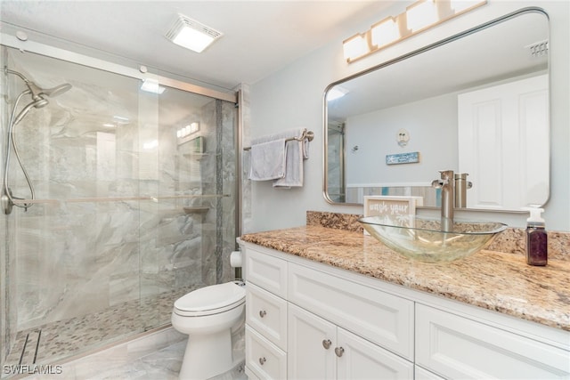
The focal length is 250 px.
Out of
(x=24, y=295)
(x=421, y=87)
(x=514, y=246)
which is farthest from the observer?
(x=24, y=295)

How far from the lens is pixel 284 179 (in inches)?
71.4

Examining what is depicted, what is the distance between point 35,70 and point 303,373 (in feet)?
7.75

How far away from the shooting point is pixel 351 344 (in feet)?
2.85

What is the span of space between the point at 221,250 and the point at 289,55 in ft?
5.82

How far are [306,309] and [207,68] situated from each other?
1.95m

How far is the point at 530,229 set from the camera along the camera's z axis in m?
0.84

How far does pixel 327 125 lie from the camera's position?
65.4 inches

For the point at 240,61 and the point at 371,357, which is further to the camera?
the point at 240,61

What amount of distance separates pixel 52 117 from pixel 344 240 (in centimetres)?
213

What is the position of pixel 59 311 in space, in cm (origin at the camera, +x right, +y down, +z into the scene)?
(-165, 89, 186)

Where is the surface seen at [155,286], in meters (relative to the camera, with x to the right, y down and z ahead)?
(-1.12, 0.83, 2.20)

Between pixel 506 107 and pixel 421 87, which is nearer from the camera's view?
pixel 506 107

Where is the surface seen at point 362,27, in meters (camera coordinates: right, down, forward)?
(0.45, -0.94, 1.46)

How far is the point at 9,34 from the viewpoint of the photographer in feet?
4.96

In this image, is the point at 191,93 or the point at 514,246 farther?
the point at 191,93

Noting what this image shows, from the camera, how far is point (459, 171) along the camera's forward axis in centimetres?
112

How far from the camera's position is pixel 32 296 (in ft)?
5.76

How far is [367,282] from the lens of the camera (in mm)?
823

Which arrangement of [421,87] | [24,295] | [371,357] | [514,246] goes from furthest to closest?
1. [24,295]
2. [421,87]
3. [514,246]
4. [371,357]

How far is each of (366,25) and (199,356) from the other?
215cm

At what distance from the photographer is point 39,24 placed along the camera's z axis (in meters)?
1.52

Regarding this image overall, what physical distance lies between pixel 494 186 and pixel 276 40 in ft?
4.82
